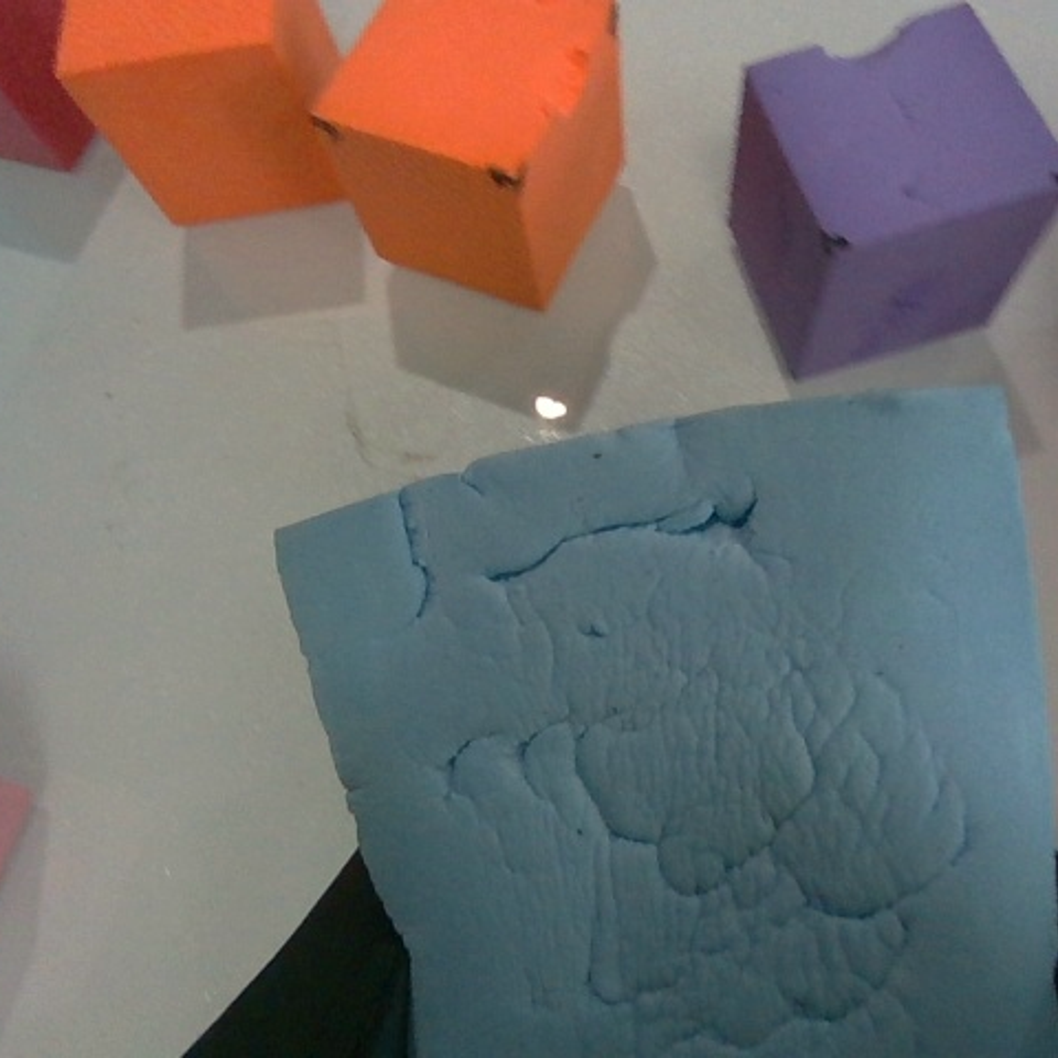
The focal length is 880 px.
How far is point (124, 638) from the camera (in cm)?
25.1
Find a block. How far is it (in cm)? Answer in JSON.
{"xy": [902, 175], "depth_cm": 20.1}
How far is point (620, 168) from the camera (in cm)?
28.5
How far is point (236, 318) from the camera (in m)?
0.283
